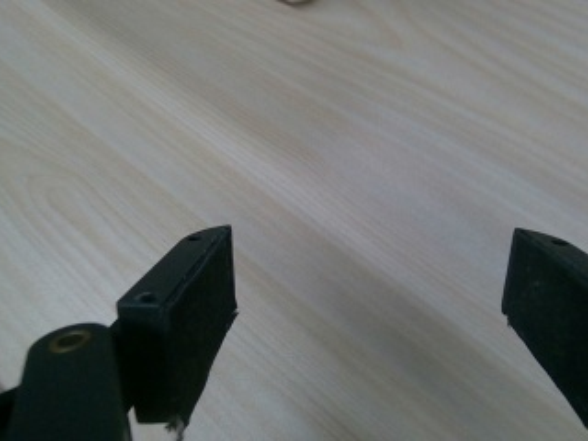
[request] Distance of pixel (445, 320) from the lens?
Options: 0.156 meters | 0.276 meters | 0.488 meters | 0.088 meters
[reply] 0.156 meters
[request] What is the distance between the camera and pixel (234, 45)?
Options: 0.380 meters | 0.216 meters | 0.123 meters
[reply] 0.216 meters
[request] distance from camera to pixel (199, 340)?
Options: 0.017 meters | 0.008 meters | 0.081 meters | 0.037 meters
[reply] 0.081 meters
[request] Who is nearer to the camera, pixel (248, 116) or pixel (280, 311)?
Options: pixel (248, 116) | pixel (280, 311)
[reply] pixel (280, 311)
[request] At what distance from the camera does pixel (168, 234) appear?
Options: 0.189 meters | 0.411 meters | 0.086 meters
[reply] 0.189 meters
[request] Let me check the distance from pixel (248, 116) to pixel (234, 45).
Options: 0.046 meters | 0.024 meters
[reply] 0.046 meters
